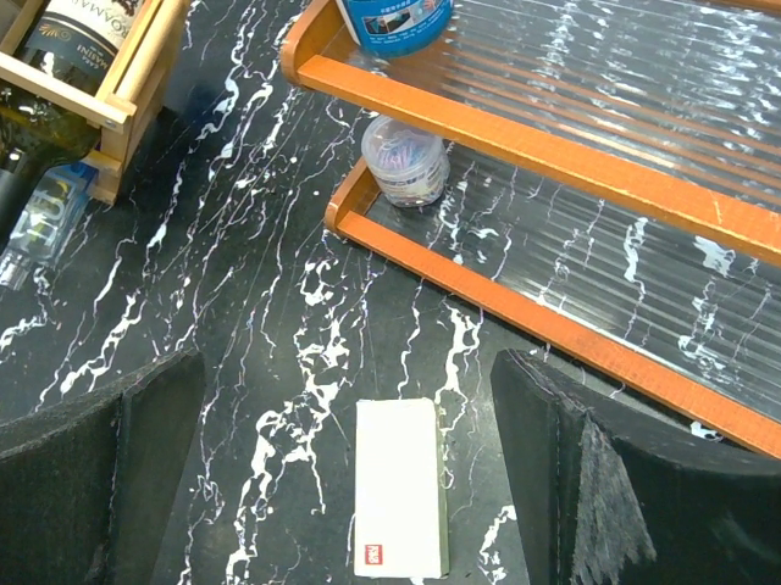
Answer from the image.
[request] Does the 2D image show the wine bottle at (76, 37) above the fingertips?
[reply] Yes.
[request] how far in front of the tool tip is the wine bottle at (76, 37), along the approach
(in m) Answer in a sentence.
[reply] I'd say 0.310 m.
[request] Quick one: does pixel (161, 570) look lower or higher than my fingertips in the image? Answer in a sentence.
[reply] Pixel (161, 570) is lower in the image.
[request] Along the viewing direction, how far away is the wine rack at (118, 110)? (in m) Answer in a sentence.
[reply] The depth is 0.360 m.
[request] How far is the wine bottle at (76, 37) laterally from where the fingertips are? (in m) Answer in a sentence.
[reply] I'd say 0.206 m to the left.
